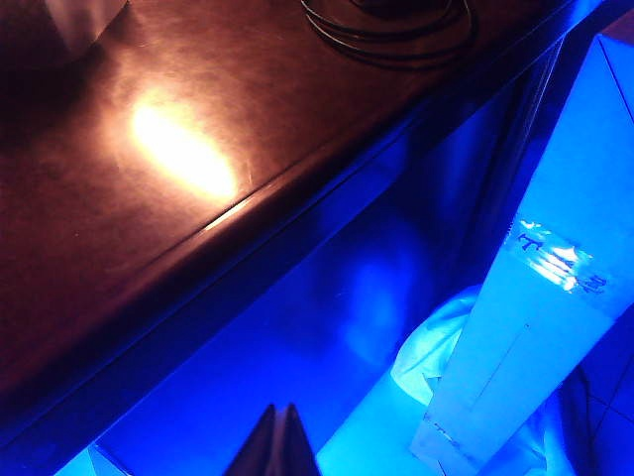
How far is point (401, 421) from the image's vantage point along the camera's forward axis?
0.864m

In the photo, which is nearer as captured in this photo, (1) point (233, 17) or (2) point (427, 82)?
(2) point (427, 82)

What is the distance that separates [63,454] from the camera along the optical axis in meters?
0.195

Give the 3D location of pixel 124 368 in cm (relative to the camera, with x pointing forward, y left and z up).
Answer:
(19.9, 8.7, -5.8)

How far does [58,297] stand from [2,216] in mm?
70

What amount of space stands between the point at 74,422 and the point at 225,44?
28.4cm

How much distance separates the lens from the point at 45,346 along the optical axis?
0.583 ft

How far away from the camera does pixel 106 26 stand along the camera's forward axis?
1.215 feet

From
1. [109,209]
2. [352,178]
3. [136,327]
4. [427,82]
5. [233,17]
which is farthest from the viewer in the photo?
[233,17]

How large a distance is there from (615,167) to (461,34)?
152 millimetres

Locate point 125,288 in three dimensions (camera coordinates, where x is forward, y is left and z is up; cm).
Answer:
(19.7, 8.6, -2.2)

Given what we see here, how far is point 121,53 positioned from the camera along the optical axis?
346 mm

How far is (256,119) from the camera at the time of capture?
0.284 m

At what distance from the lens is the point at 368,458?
822mm

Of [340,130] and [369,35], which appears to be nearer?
[340,130]

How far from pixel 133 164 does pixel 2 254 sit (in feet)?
0.258

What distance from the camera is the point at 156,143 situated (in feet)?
0.879
